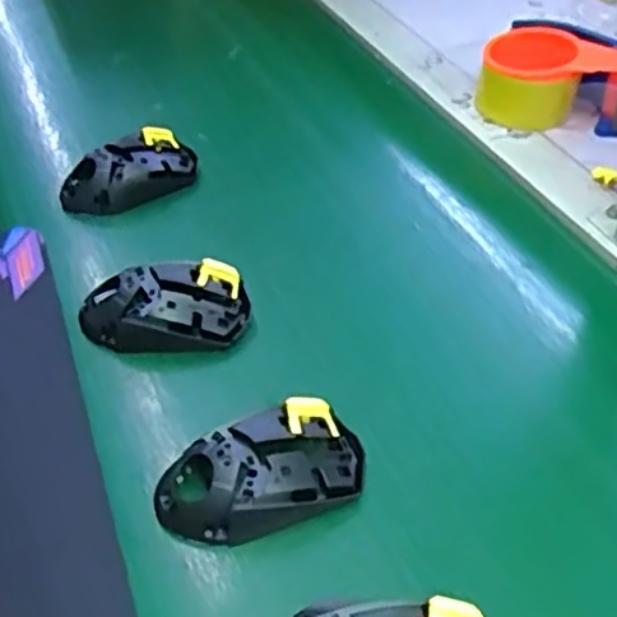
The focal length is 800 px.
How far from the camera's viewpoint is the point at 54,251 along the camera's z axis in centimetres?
61.1

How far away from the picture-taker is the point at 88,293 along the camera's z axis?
55.6 cm

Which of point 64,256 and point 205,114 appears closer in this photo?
point 64,256

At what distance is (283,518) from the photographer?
1.412ft

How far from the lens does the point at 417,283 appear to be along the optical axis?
671 mm

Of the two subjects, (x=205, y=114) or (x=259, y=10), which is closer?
(x=205, y=114)

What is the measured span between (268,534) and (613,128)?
0.49 meters

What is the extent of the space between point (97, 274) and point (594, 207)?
0.38 m

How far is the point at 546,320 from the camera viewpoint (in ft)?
1.84

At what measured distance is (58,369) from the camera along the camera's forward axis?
0.53 metres

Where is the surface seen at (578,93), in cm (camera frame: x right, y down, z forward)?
(22.9, -18.4, 71.4)

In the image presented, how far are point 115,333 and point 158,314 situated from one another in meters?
0.03

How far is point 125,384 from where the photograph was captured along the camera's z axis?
51.5 centimetres

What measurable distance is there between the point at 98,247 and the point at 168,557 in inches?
10.63

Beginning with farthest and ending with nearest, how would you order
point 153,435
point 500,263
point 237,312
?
point 500,263, point 237,312, point 153,435

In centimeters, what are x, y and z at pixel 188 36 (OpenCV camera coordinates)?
(-13.8, -31.0, 90.4)

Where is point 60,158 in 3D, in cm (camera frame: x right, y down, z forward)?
(-22.3, -13.4, 70.0)

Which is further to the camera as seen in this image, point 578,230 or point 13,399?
point 578,230

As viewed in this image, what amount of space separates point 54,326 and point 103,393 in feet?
0.23

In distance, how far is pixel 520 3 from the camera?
36.53 inches

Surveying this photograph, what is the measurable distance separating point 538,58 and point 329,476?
453 millimetres

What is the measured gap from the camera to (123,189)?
2.104 feet

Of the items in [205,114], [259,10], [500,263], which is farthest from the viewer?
[259,10]
